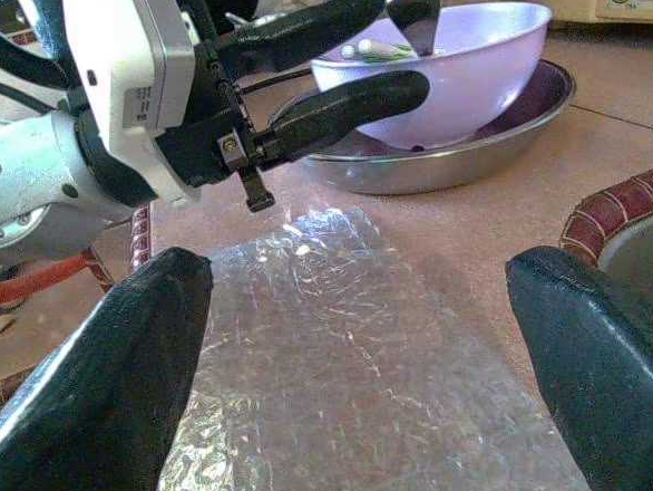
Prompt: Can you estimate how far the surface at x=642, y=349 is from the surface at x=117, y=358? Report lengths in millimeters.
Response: About 71 millimeters.

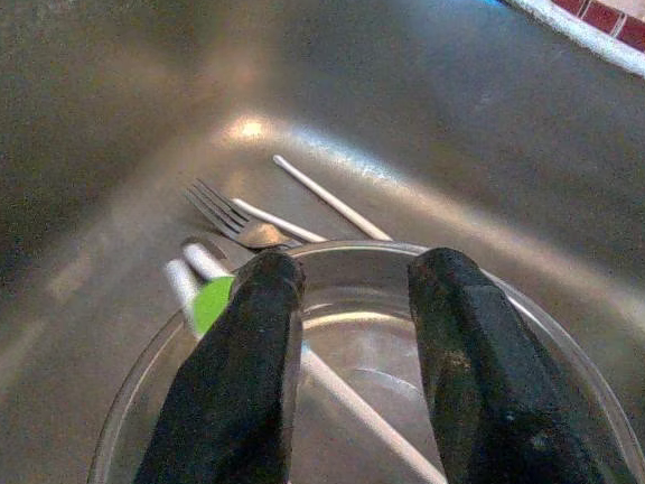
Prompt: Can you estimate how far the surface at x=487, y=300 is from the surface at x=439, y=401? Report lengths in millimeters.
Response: About 20 millimeters.

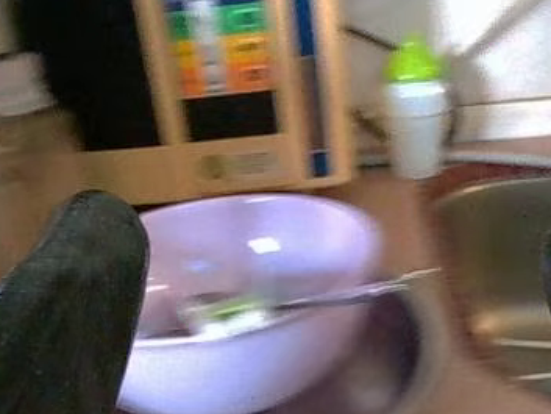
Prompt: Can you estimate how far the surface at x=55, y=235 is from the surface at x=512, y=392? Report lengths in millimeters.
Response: About 235 millimeters.

